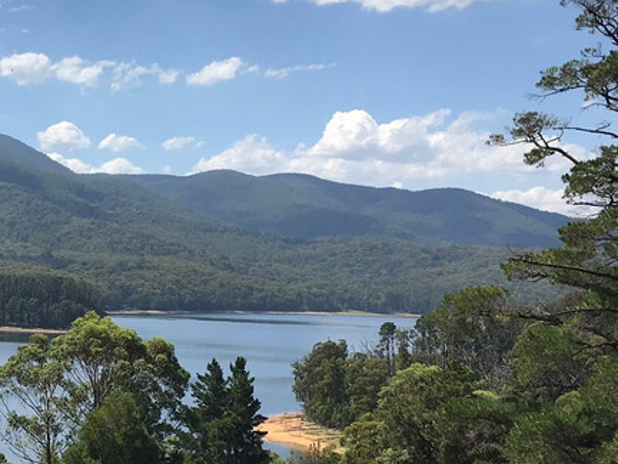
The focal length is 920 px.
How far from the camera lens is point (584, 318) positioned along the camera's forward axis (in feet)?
77.4

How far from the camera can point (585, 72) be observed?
23.1 meters

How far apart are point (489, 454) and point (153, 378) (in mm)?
23577

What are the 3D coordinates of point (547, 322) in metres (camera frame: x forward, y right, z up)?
(23.18, 5.46, -2.20)

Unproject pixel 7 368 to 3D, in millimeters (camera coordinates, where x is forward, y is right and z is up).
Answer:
(46737, -16046, -7315)

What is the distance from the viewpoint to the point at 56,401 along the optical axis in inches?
1836

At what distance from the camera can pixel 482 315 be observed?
23.1 meters

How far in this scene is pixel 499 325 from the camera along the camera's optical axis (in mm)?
23793

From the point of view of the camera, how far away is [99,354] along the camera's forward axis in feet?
159

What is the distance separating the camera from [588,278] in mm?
23900

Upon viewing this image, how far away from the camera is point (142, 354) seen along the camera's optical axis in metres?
50.7

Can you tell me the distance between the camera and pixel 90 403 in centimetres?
4753

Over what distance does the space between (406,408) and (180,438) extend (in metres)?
19.7

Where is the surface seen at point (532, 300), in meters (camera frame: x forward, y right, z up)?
(27.55, 6.10, -1.97)
